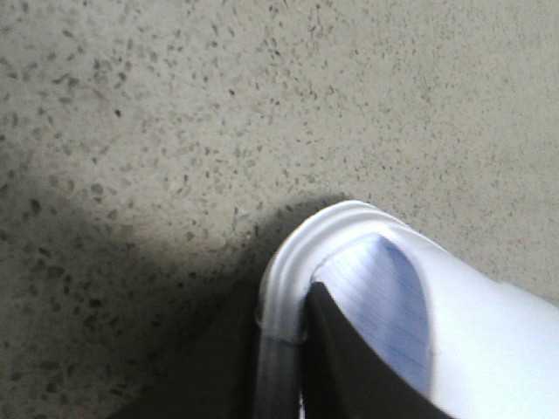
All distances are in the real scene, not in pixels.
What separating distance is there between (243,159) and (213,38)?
0.114 ft

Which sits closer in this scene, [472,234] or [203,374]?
[203,374]

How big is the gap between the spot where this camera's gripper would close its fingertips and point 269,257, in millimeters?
23

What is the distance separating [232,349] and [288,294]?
2.6cm

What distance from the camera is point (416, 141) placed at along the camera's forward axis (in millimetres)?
194

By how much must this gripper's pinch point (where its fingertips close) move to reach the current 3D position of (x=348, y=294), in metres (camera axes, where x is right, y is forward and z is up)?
(0.022, 0.017, 0.001)

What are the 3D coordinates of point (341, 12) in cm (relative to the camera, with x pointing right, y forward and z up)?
(2.2, 15.9, 6.6)

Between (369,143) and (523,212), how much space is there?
168 mm

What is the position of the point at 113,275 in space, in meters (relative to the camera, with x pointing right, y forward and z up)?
(-0.040, 0.103, -0.020)

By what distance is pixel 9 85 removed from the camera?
8.9 cm

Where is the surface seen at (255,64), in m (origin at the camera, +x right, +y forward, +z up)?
(-0.007, 0.132, 0.039)

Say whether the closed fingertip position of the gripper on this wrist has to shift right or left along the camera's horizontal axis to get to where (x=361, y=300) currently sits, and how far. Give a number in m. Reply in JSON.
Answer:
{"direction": "right", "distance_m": 0.026}

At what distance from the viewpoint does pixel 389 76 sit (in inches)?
7.06

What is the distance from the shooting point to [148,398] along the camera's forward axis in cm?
6.4

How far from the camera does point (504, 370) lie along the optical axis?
13.6 centimetres

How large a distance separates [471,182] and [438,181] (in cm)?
3.4

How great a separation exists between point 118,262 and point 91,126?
33 millimetres

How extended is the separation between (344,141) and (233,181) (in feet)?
0.17

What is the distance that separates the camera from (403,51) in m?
0.19

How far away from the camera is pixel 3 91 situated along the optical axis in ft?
0.29

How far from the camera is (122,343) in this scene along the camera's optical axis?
105mm

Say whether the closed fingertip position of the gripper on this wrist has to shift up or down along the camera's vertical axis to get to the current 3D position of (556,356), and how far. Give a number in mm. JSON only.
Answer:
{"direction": "down", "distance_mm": 28}

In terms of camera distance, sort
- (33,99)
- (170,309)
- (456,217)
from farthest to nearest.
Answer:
(456,217) > (170,309) > (33,99)

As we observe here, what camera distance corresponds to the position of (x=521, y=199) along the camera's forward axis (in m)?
0.28

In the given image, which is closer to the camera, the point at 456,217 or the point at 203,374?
the point at 203,374

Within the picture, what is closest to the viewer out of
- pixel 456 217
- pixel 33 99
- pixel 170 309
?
pixel 33 99

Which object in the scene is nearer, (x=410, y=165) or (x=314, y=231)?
(x=314, y=231)
